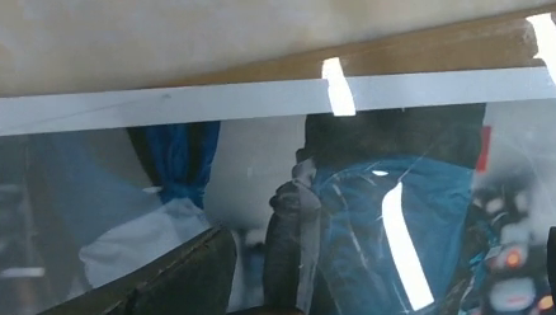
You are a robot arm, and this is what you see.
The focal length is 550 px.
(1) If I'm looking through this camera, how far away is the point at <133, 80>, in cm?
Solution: 26.3 centimeters
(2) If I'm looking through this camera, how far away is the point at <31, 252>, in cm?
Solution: 27.9 centimeters
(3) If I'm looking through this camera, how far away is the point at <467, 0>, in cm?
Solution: 25.2 centimeters
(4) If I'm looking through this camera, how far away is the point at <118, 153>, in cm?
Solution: 26.7 centimeters
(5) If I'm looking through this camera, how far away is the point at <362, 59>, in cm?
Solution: 25.7 centimeters
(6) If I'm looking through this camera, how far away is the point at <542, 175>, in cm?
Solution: 26.4 centimeters
